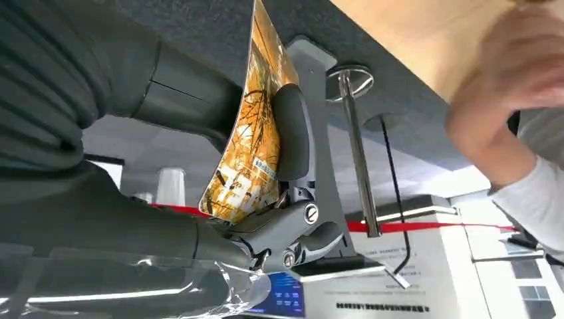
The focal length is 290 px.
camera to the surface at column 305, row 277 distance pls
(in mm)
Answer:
Depth: 920 mm.
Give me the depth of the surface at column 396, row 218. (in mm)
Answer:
The camera is 5147 mm from the surface at column 396, row 218.
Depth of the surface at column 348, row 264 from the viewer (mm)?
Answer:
1085 mm from the camera.
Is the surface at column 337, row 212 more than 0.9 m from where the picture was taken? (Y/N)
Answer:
Y
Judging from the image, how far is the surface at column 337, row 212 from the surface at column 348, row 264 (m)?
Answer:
Estimated: 0.221 m.
